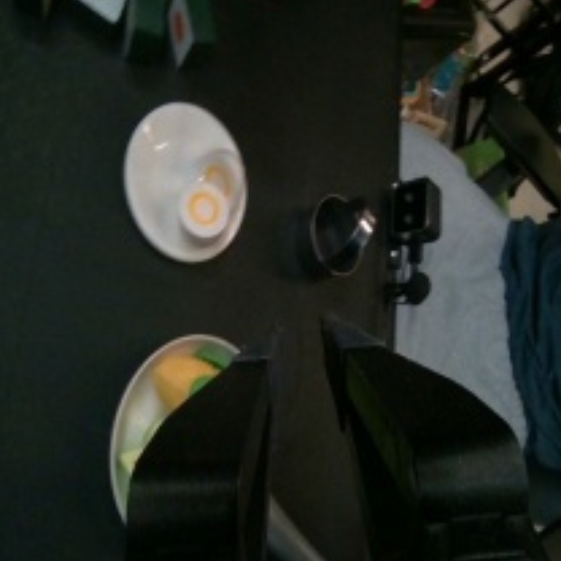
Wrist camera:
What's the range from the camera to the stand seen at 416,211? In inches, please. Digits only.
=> 15.9
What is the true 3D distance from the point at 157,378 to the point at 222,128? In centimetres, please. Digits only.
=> 15.7
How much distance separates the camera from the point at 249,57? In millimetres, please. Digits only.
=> 368
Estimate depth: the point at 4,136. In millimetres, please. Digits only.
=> 278
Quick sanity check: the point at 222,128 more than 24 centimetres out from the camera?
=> Yes.
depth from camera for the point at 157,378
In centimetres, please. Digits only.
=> 30.0
